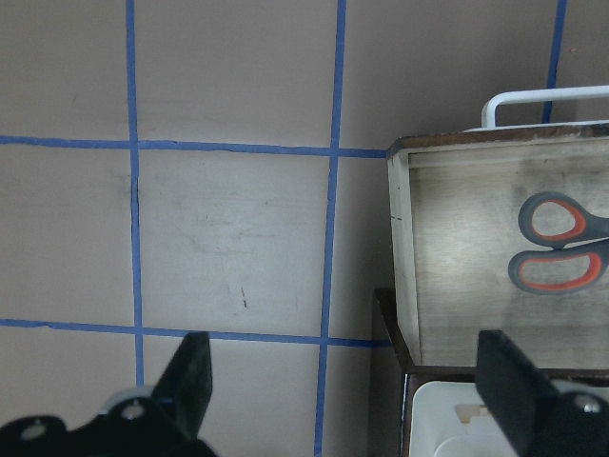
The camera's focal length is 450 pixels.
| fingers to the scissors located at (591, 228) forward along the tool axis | 263 mm |
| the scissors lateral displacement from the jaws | right by 243 mm |
